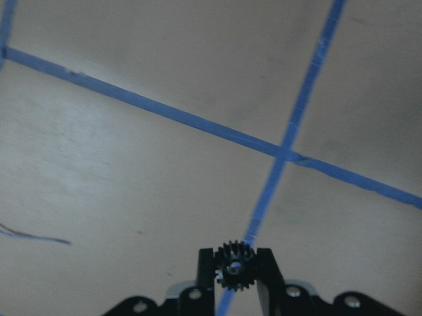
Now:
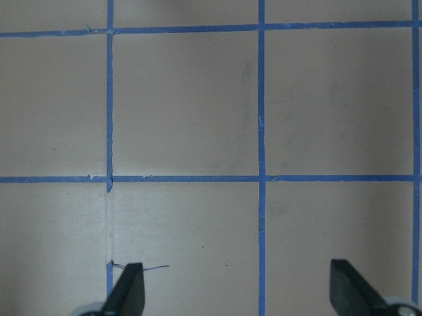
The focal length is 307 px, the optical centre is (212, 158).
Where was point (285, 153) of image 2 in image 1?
[340, 122]
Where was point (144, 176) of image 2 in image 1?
[67, 70]
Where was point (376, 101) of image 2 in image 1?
out of view
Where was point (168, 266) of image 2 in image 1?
[67, 242]
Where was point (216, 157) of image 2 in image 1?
[216, 84]
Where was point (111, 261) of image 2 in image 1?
out of view
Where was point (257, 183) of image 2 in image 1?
[272, 159]
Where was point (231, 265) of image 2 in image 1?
[175, 276]
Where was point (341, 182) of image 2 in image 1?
[409, 206]
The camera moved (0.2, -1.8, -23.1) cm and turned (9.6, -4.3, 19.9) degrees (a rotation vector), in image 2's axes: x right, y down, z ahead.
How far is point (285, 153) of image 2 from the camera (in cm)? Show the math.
Match in image 1: (340, 122)
Lens distortion: small
Corrected for the turn = (340, 122) rotated by (-9.6, 4.3, -19.9) degrees = (353, 126)
Disparity in x = 353 - 285 = 68 px
Pixels from centre = 353 - 212 = 141 px
Depth = (focal length × move right - pixels from centre × move ahead) / disparity = (307 × 0.2 - 141 × (-23.1)) / 68 = (61.4 - (-3257.1)) / 68 = 3318.5 / 68 = 48.8 cm
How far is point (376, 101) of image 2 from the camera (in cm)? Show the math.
Match in image 1: out of view, so can't triangulate
Depth ≈ 47.5 cm
